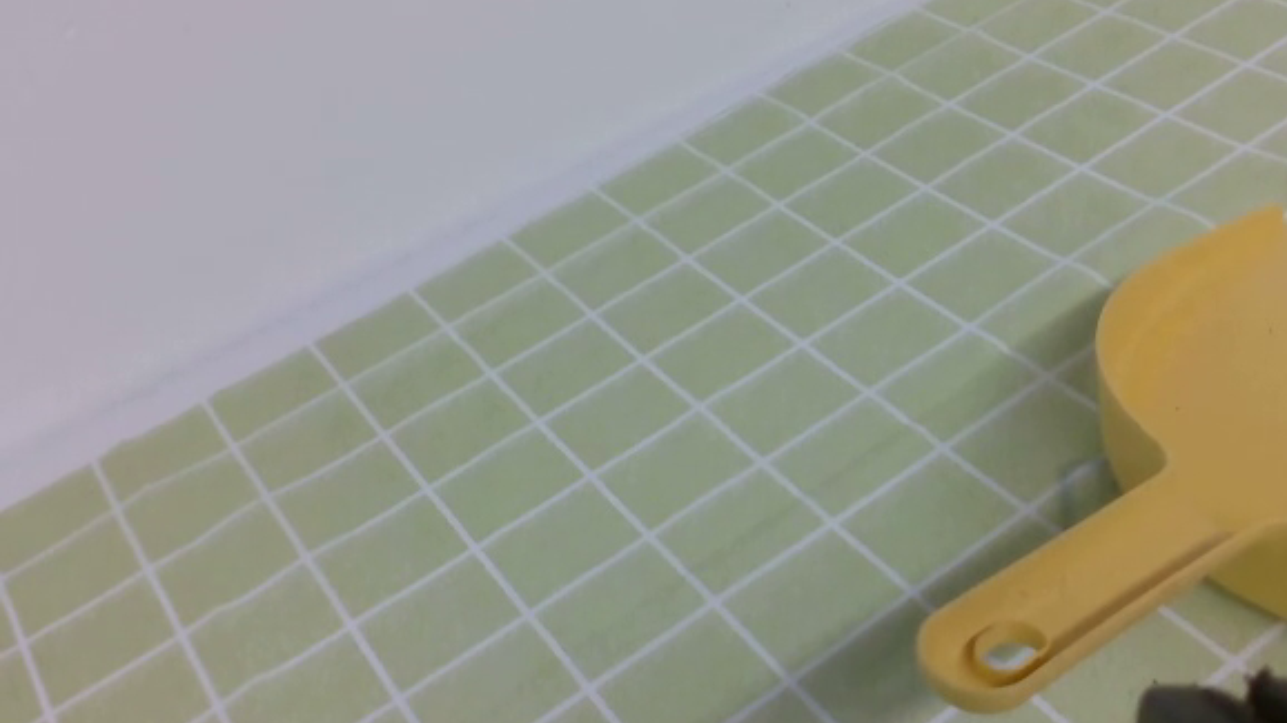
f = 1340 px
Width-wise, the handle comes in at 0.03 m.
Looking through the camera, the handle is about 0.36 m away.
